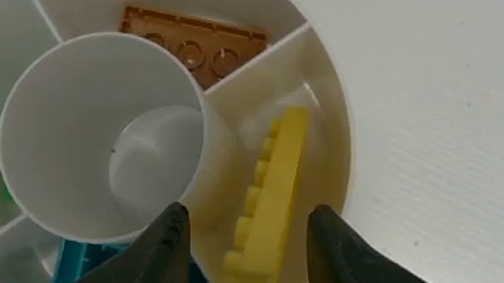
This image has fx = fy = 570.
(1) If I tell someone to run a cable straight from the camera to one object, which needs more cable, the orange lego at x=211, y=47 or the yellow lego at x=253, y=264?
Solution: The orange lego
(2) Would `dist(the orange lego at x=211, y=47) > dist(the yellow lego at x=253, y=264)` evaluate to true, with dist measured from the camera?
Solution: Yes
